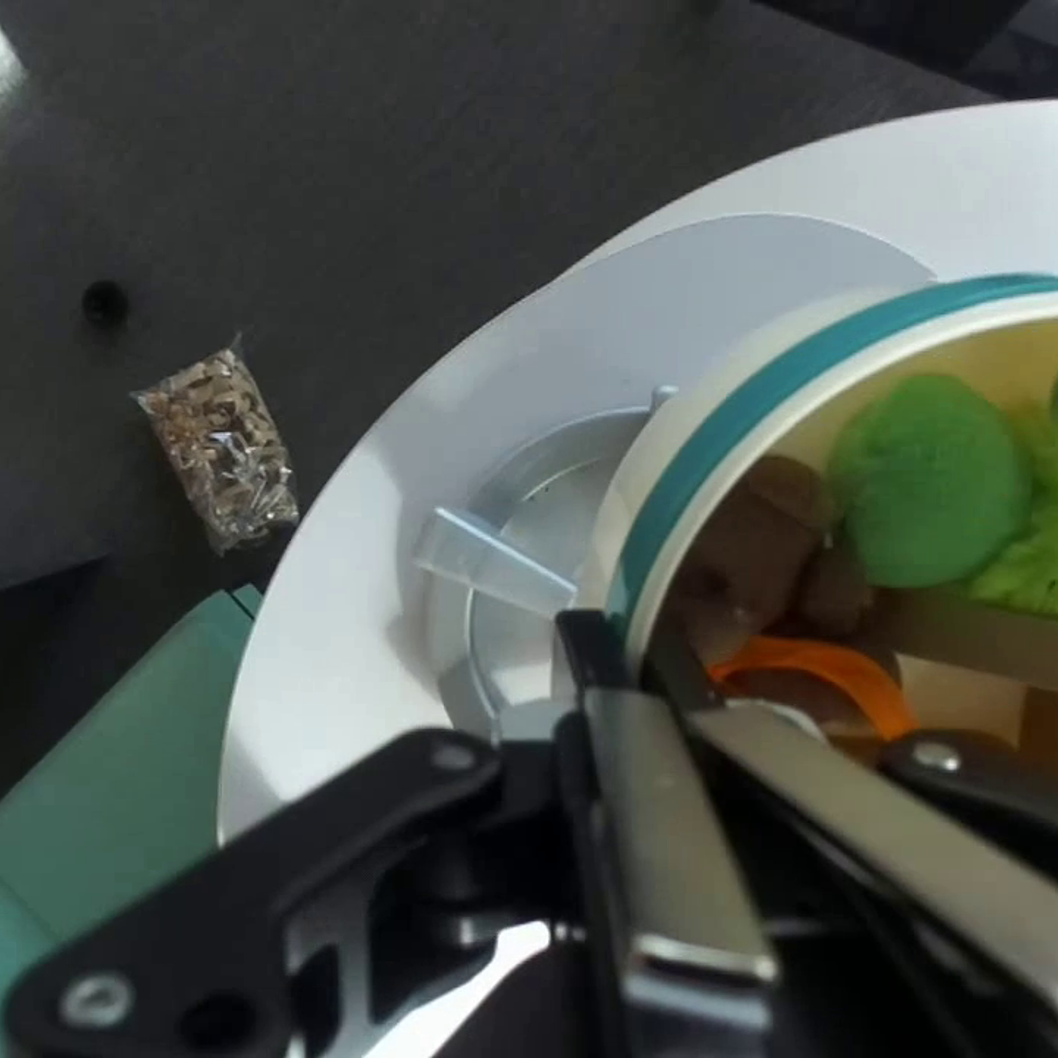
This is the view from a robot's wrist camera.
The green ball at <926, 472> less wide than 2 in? yes
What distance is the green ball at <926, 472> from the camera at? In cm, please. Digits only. 17.7
